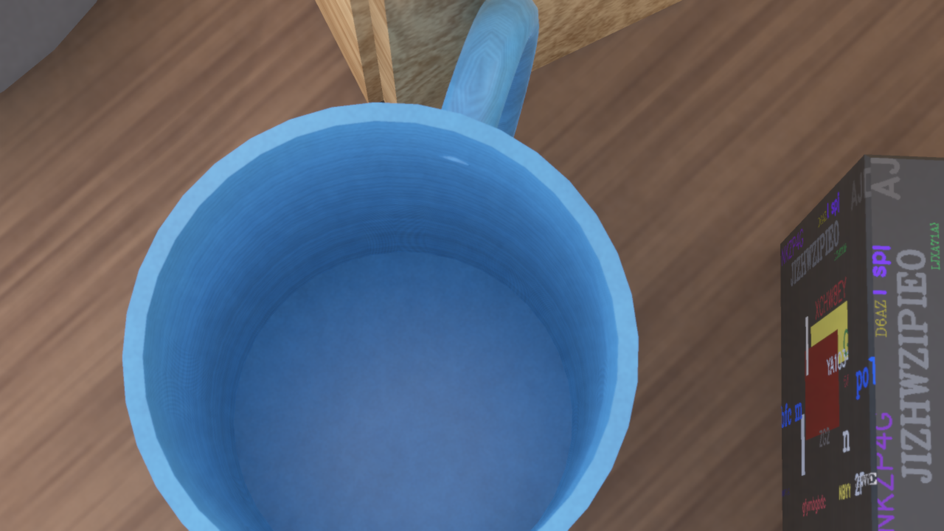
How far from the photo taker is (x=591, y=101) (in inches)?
12.67

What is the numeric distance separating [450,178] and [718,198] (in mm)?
90

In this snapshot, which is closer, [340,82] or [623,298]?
[623,298]

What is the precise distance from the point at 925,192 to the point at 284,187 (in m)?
0.109

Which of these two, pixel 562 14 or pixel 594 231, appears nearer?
pixel 594 231

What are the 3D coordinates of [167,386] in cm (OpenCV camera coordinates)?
(-4.9, 1.9, 23.1)

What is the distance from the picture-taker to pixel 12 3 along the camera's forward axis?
313mm

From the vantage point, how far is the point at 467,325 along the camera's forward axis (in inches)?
12.07

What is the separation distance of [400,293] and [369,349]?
0.045ft

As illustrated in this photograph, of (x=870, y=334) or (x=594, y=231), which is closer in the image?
(x=594, y=231)

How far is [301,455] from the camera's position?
300 mm

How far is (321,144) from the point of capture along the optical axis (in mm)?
229

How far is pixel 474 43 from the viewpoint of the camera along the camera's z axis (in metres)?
0.239

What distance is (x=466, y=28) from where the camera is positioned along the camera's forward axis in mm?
278

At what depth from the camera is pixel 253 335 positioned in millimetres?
301

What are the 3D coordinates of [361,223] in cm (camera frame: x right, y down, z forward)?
(-2.2, -0.8, 28.3)

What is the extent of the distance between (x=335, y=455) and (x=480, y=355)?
37mm
